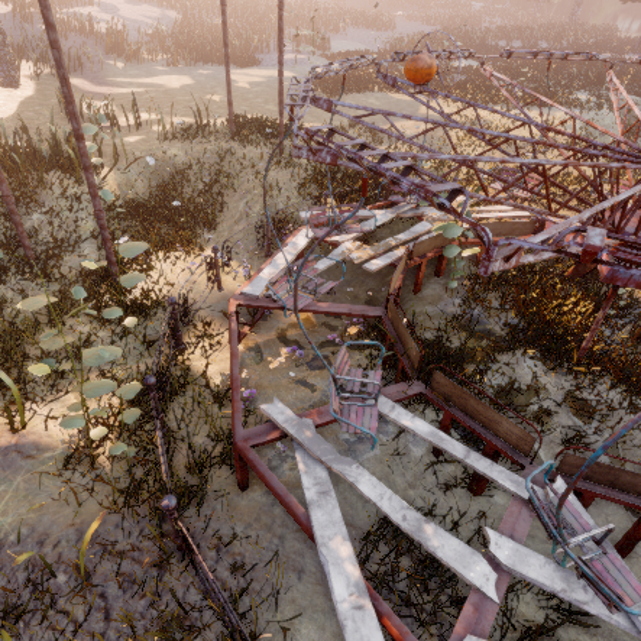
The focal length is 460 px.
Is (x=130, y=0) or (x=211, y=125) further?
(x=130, y=0)

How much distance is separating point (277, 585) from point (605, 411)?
5.76 metres

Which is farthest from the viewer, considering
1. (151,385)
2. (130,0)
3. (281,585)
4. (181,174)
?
(130,0)

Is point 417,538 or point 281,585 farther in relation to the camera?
point 281,585

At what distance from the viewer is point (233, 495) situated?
589cm

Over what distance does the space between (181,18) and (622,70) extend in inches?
1172

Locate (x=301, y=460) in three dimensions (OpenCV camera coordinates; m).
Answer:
(-0.22, 1.63, 5.25)

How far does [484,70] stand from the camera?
964 centimetres

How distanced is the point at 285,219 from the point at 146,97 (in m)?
12.6

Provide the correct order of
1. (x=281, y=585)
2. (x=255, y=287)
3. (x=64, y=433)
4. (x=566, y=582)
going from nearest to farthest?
1. (x=566, y=582)
2. (x=281, y=585)
3. (x=64, y=433)
4. (x=255, y=287)

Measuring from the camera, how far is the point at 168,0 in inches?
1487

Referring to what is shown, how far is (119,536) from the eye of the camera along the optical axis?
5440mm

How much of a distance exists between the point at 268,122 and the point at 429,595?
15.8 m

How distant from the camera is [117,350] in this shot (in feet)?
18.6

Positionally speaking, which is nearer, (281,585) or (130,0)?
(281,585)

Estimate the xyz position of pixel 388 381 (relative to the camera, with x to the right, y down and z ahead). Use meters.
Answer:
(1.10, 1.02, 7.57)

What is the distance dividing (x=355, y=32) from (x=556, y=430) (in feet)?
164

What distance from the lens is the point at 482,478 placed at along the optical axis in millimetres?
6034

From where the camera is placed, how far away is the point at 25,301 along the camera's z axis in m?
5.93

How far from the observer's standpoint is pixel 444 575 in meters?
5.51

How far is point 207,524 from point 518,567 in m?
3.43

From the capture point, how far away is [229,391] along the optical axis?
771 centimetres

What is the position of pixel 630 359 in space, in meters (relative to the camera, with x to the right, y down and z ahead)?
(5.39, 0.72, 8.23)
